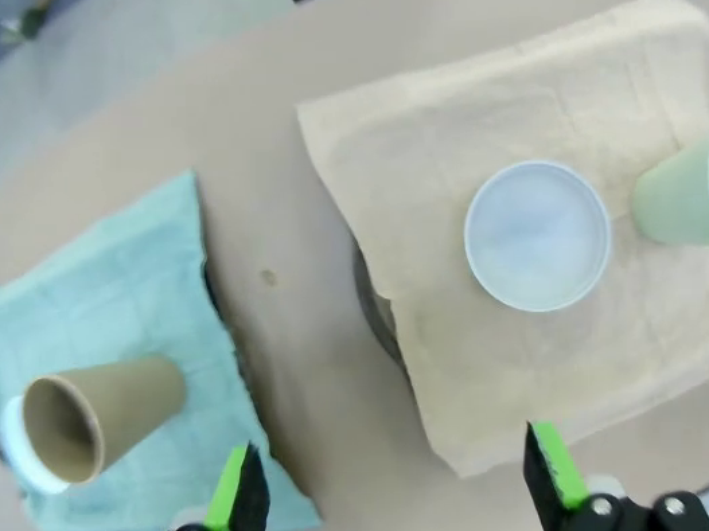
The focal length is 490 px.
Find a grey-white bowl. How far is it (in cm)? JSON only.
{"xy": [538, 234], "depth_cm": 38.3}
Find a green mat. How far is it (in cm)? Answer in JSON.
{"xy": [112, 297], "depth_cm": 41.6}
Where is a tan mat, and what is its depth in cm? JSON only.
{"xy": [581, 135], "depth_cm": 39.3}
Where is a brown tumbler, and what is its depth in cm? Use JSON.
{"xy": [98, 416], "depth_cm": 27.7}
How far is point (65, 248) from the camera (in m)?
0.420
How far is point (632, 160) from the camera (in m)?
0.388
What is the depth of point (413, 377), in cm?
41.0
